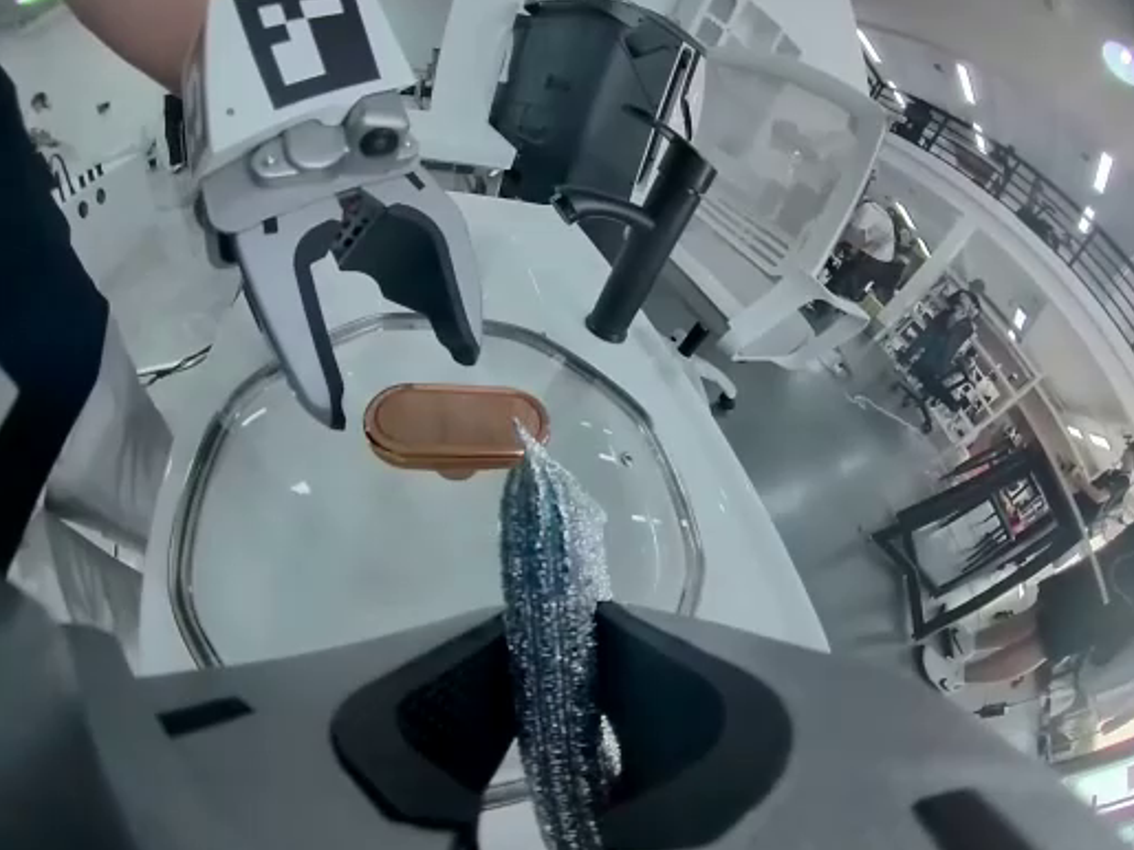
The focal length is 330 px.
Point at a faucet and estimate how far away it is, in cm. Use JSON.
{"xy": [650, 245], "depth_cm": 24.8}
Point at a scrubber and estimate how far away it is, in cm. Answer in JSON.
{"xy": [549, 617], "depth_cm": 7.8}
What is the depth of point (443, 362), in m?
0.241
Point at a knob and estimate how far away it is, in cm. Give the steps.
Pixel: (454, 428)
Opposite edges: (364, 431), (549, 431)
Size in the image = 549 - 364 = 185 px
Actual size: about 7.4 cm
Distance = focal length * actual size / size in the image = 330 * 7.4 / 185 = 13.2 cm
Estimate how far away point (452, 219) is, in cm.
15.9
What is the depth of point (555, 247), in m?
0.417
